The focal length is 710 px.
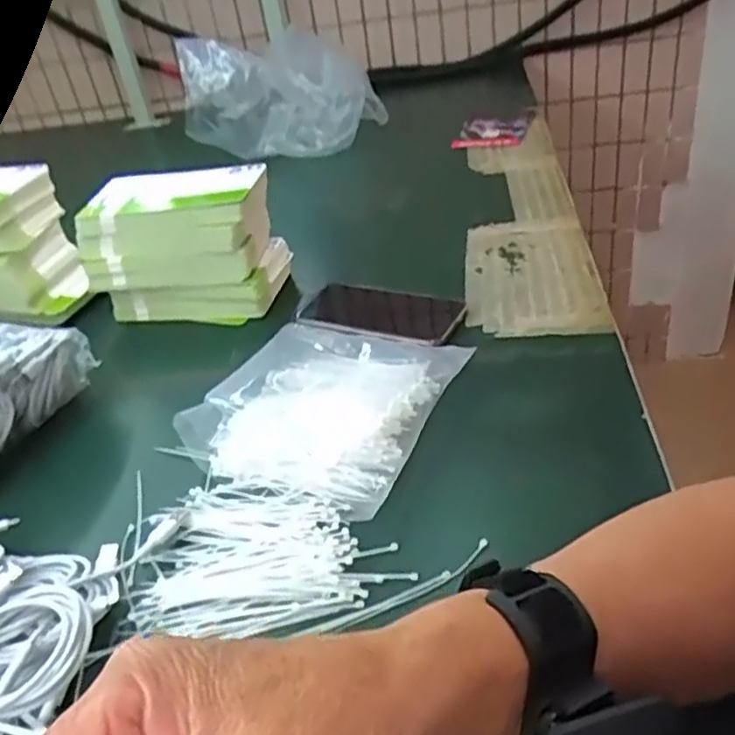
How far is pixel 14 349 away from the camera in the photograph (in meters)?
0.55

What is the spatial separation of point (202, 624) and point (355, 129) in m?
0.79

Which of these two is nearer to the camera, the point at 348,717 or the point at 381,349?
the point at 348,717

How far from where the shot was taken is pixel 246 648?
222mm

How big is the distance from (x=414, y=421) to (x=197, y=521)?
0.17 meters

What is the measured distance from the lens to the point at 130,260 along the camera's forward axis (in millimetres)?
684

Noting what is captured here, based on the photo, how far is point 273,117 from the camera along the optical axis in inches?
40.45

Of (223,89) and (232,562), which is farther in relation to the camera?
(223,89)

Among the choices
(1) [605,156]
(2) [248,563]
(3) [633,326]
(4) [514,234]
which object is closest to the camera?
(2) [248,563]

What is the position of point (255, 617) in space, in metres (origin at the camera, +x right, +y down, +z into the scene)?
(-0.068, 0.152, 0.430)

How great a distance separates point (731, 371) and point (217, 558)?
1.46 metres

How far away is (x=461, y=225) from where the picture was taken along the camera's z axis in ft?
2.83

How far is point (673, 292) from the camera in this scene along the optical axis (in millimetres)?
1611

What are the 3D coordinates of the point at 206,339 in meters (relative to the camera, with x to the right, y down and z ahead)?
(-0.166, -0.029, 0.727)

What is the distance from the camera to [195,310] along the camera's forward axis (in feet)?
2.36

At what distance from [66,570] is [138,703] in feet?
0.95

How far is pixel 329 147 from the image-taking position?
103.9 centimetres

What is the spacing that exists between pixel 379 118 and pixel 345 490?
0.74 metres

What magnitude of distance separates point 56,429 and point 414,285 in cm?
51.4

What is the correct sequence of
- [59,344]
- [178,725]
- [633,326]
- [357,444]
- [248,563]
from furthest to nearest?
[633,326]
[59,344]
[357,444]
[248,563]
[178,725]

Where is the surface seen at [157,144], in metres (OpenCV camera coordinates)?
(-0.370, -0.394, 1.249)

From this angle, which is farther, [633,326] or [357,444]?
[633,326]

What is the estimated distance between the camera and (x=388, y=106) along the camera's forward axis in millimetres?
1090
